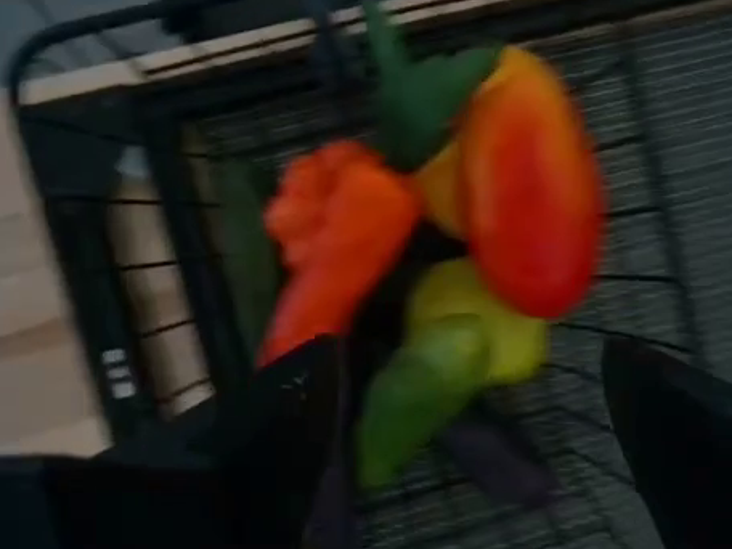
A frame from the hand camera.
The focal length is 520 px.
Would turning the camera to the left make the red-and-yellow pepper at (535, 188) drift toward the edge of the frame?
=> yes
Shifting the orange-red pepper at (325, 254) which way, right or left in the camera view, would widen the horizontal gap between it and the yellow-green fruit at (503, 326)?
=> left
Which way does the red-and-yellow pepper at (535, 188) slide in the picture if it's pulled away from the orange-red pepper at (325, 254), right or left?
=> right
